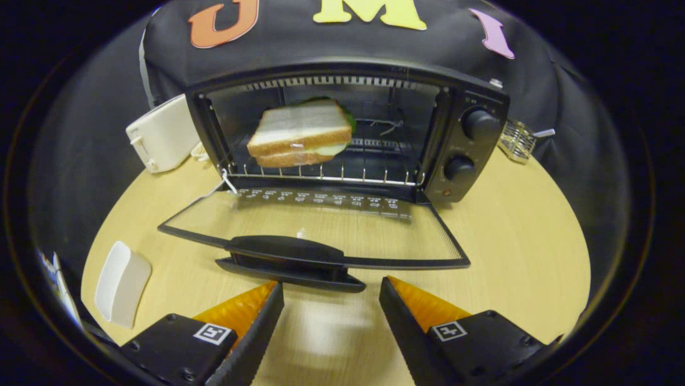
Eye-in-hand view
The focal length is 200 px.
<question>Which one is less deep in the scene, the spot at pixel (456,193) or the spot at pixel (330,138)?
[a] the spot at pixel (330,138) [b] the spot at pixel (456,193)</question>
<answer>a</answer>
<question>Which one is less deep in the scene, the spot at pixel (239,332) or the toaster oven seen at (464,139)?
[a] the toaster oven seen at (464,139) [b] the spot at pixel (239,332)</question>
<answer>b</answer>
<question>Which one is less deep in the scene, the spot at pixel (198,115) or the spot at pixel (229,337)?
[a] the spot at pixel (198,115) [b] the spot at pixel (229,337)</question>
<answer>b</answer>
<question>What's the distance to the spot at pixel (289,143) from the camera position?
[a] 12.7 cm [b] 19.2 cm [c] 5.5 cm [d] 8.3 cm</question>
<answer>b</answer>
